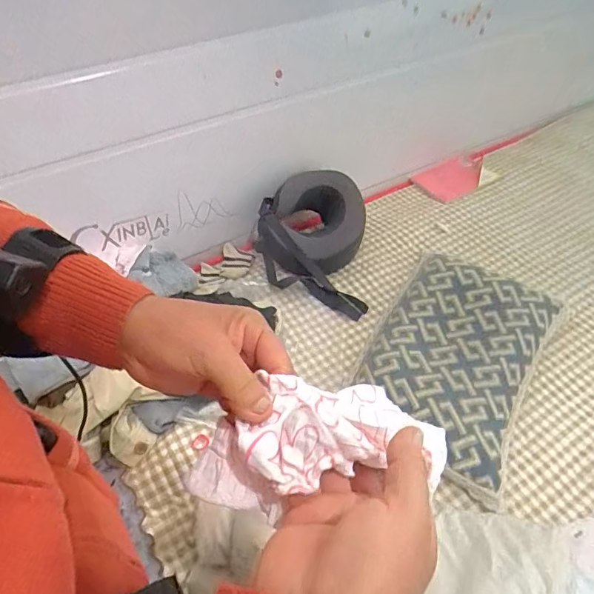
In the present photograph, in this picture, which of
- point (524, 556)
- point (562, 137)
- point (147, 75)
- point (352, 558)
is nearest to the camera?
point (352, 558)

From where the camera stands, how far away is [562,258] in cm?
109.2

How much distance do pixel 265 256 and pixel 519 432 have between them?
0.604 meters

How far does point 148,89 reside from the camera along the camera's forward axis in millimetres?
1019

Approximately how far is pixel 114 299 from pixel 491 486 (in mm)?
643

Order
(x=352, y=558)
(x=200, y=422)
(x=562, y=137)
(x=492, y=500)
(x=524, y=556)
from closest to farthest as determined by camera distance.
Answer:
1. (x=352, y=558)
2. (x=524, y=556)
3. (x=492, y=500)
4. (x=200, y=422)
5. (x=562, y=137)

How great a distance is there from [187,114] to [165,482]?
30.53 inches

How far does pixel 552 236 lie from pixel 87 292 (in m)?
1.150

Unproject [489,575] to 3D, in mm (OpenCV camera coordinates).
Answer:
(219, 317, 521)

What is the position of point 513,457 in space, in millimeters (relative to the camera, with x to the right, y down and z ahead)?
(360, 266, 761)

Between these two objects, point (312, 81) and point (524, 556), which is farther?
point (312, 81)

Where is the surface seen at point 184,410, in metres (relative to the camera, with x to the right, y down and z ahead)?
(-0.190, 0.193, 0.777)

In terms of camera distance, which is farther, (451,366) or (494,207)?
(494,207)

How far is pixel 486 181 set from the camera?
4.221 ft

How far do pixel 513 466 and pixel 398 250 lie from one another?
0.543 metres

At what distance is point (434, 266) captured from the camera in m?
0.978

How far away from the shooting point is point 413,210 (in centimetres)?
118.8

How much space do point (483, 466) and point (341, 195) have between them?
2.040 feet

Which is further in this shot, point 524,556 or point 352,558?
point 524,556

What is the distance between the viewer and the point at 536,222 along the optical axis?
1170 millimetres

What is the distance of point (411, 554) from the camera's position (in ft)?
0.654

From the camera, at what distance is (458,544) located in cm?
58.9

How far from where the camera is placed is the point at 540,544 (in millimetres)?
552
